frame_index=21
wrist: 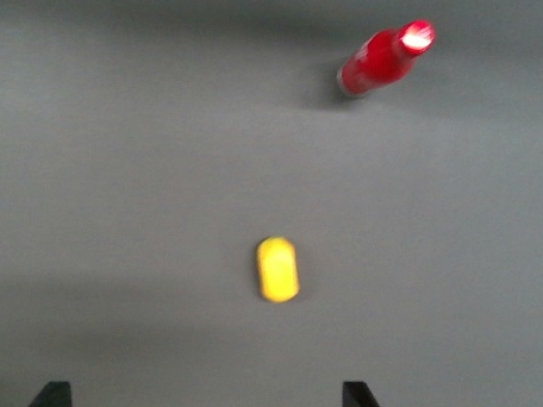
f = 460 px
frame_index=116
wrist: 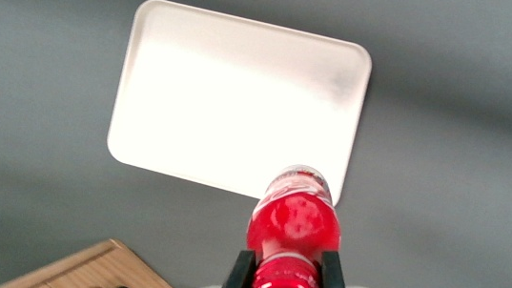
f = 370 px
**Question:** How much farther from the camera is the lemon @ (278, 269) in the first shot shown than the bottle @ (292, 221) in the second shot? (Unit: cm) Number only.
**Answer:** 39.4

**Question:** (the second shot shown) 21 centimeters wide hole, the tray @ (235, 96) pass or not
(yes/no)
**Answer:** No

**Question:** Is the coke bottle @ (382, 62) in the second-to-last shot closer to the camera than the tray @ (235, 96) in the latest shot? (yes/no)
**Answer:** Yes

